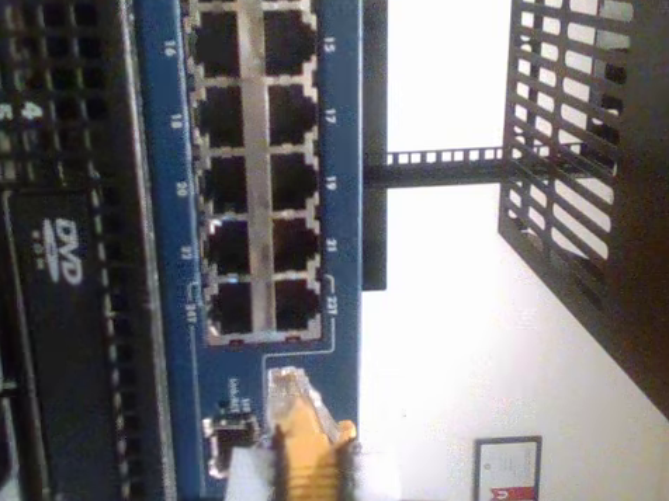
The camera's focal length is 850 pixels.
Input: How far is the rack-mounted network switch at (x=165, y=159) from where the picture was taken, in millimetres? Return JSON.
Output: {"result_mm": 175}
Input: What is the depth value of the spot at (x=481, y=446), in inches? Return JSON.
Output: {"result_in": 163.8}
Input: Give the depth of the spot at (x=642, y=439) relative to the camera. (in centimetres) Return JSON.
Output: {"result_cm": 418.6}
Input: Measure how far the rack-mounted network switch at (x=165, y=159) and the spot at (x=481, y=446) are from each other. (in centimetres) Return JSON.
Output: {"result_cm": 417.3}
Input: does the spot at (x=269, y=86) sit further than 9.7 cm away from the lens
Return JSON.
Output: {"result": true}
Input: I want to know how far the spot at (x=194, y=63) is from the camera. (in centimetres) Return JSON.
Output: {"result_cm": 17.0}
